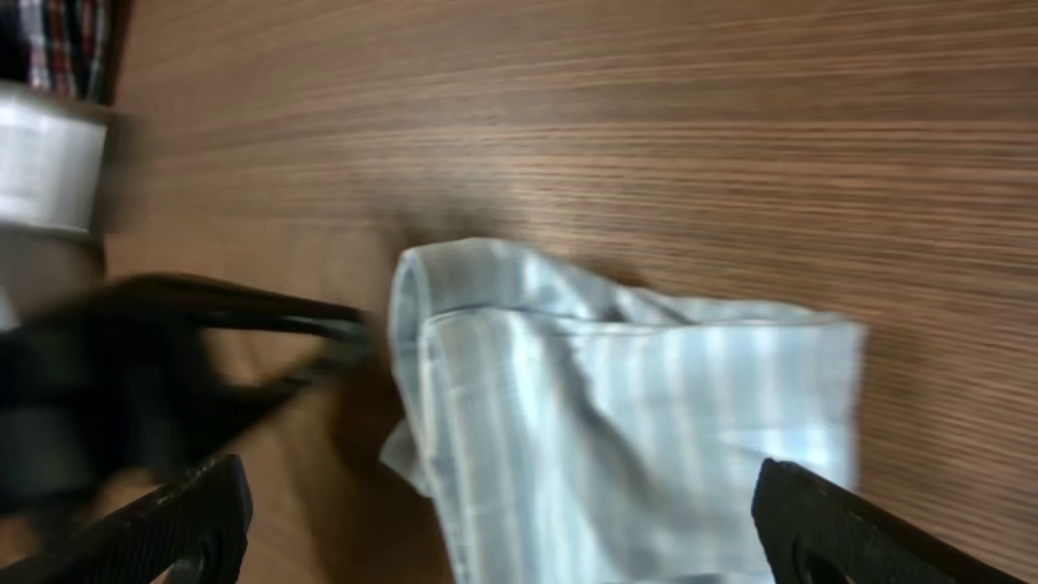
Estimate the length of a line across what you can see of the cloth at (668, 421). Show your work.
True span ≈ 13.0 cm
Edges: (406, 407), (853, 431)
Span in the image = √((853 - 406)² + (431 - 407)²) = 448 px
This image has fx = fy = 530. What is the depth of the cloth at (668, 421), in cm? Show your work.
Depth = focal length · true span / span in the image = 530 · 13.0 / 448 = 15.4 cm
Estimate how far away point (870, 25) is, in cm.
15.0
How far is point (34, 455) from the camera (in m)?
0.142
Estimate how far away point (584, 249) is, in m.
0.196
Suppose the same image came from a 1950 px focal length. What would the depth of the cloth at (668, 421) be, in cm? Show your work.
Depth = focal length · true span / span in the image = 1950 · 13.0 / 448 = 56.6 cm
